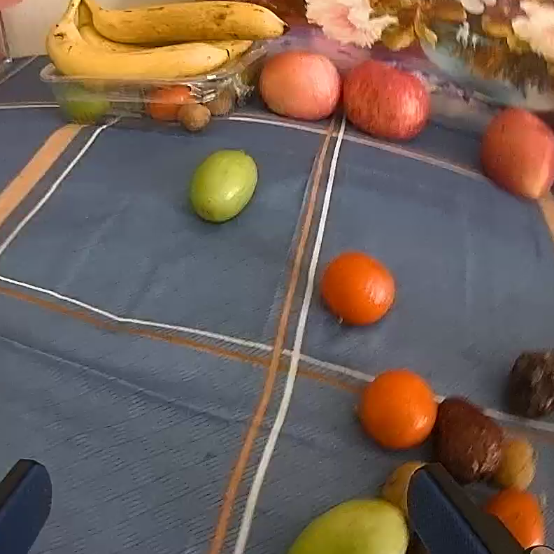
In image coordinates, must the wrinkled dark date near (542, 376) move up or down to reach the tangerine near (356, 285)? up
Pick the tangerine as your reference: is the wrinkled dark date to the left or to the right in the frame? right
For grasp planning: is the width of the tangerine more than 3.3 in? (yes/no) no
